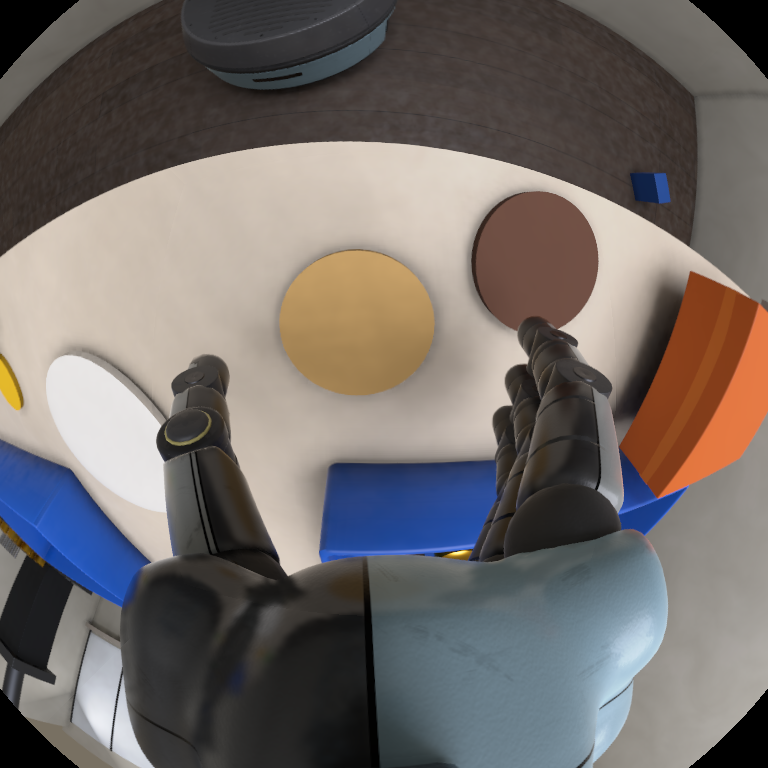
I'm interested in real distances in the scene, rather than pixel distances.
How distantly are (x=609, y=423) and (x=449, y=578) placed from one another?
0.064 m

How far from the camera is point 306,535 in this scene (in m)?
0.362

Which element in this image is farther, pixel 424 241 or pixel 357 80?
pixel 357 80

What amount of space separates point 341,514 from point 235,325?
17.4cm

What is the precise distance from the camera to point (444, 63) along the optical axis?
0.519m

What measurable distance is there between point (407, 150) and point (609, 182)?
3.915ft

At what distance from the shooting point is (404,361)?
0.218 meters

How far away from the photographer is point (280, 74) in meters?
0.428

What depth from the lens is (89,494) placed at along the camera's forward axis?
334 millimetres

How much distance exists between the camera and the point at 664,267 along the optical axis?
0.183 m

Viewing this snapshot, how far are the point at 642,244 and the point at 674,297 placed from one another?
90 millimetres

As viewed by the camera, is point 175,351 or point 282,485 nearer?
point 175,351

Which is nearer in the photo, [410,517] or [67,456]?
[410,517]

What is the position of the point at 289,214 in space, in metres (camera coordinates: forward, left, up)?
(0.166, 0.062, 0.112)

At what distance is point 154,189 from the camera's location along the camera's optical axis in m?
0.139

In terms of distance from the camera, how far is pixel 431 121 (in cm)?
64.5

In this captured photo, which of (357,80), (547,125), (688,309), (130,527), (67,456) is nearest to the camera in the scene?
(688,309)

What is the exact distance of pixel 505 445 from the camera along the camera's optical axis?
15.2 cm

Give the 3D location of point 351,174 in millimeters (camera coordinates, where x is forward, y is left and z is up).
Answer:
(155, 21, 134)

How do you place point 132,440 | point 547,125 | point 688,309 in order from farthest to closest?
point 547,125 → point 132,440 → point 688,309

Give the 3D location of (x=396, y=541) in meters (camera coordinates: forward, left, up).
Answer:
(0.209, -0.010, -0.124)

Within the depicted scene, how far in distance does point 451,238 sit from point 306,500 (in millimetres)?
303

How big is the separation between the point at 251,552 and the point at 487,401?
9.14 inches
